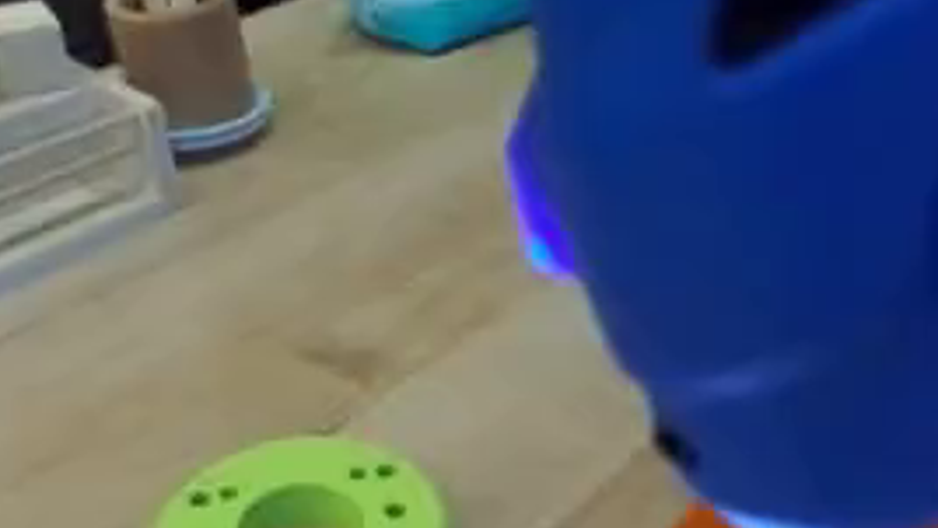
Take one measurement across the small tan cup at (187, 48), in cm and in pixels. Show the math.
True span ≈ 5.5 cm
Endpoints: (119, 62), (239, 38)
Span in the image = √((239 − 119)² + (62 − 38)²) = 122 px
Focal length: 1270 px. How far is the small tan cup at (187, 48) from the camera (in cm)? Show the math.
Depth = focal length × true span / span in the image = 1270 × 5.5 / 122 = 57.3 cm
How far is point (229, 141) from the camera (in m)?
0.60
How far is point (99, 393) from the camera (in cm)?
46.5
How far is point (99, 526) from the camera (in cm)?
41.0
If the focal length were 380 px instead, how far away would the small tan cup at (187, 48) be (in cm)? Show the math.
Depth = focal length × true span / span in the image = 380 × 5.5 / 122 = 17.1 cm
